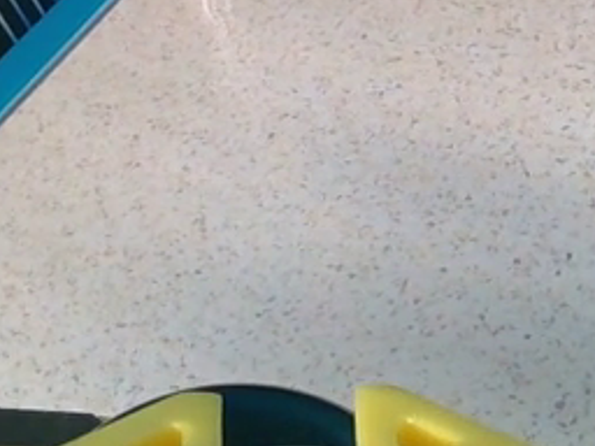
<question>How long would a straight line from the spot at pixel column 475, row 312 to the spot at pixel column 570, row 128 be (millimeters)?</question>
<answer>Around 135 millimeters.</answer>
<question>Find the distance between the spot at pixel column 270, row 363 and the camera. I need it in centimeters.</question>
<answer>Maybe 49.8 centimeters.</answer>
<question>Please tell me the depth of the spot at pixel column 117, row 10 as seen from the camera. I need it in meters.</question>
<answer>About 0.747 meters.</answer>
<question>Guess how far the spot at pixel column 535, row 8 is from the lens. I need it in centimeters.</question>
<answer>It's roughly 61.1 centimeters from the lens.</answer>
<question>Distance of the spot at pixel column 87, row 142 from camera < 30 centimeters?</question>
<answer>No</answer>
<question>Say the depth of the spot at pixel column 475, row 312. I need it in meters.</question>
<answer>About 0.484 meters.</answer>
